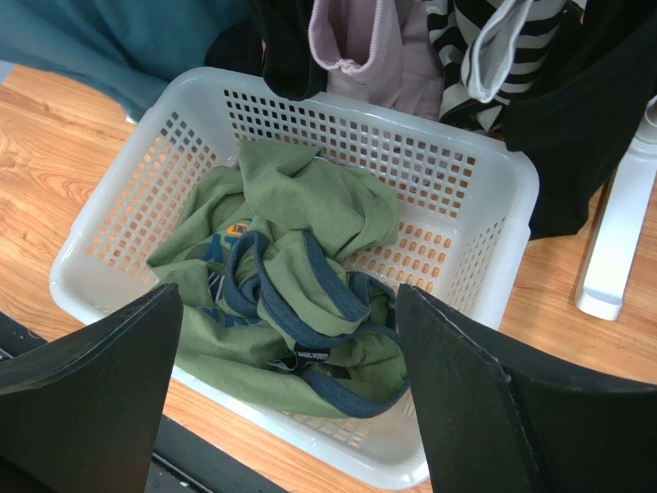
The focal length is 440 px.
Distance from the crumpled green garment @ (x=299, y=267) to the surface at (x=124, y=442)?
(a) 0.261 m
(b) 0.119 m
(c) 0.054 m
a

Which is closer: the surface at (x=348, y=24), the surface at (x=444, y=336)?
(a) the surface at (x=444, y=336)
(b) the surface at (x=348, y=24)
a

Quick one: depth of the crumpled green garment @ (x=299, y=267)?
(a) 0.891 m
(b) 0.355 m
(c) 0.562 m
b

The surface at (x=348, y=24) is how far from the surface at (x=280, y=144)?
(a) 0.129 m
(b) 0.051 m
(c) 0.081 m
(d) 0.204 m
a

